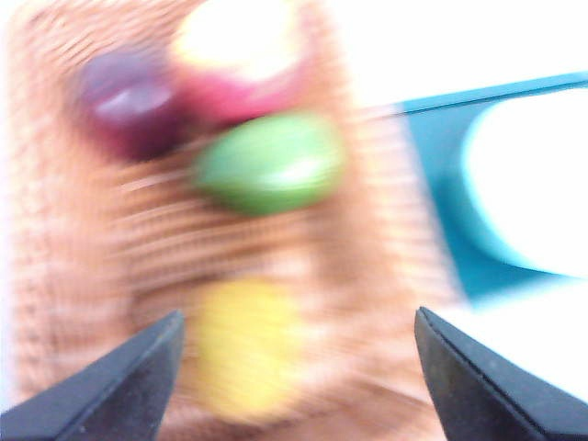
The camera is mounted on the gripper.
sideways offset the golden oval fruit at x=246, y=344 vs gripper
Left: 2.8 cm.
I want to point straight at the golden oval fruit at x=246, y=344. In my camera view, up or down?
Down.
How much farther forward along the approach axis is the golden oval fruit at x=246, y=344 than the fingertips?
~6.5 cm.
